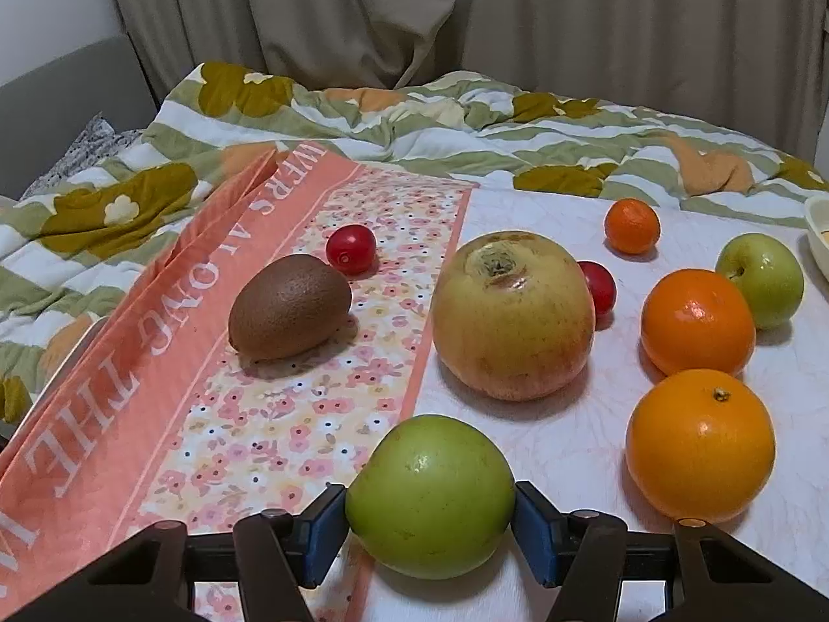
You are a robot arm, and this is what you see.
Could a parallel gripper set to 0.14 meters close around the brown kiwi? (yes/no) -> Yes
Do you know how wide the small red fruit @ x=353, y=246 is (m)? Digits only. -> 0.029
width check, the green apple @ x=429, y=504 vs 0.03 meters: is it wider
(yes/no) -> Yes
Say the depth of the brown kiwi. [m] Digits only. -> 0.219
